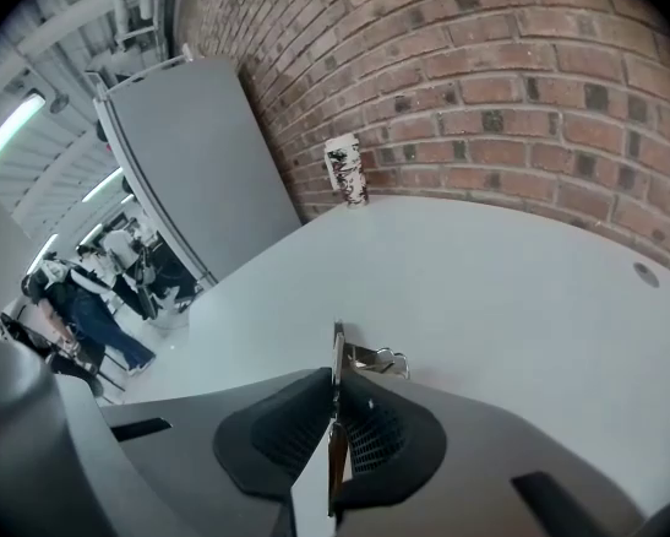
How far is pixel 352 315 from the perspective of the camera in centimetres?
21.6

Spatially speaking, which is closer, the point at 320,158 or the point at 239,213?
the point at 320,158

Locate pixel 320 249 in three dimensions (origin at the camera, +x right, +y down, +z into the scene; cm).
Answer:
(-2.9, -3.9, 37.3)

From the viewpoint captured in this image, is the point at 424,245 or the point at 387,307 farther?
the point at 424,245

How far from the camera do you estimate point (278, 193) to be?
79.0 cm

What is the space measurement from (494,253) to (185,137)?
925mm

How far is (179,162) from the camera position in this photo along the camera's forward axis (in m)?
0.502

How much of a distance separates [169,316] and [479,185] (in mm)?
3011

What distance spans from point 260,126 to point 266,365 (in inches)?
40.21

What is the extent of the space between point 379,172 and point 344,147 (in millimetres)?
137

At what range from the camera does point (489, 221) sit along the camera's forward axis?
0.274 m

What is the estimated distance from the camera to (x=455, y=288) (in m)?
0.196

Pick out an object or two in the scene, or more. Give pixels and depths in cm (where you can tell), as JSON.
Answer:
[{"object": "paper cup", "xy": [347, 171], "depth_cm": 43.2}, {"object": "binder clip", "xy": [357, 356]}]

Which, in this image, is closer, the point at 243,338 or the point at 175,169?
the point at 243,338

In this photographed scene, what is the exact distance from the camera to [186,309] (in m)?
1.881

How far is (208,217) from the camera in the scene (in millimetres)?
631

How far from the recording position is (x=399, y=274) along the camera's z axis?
0.807ft

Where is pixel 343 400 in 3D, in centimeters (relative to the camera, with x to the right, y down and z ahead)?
(0.5, 7.7, 9.4)
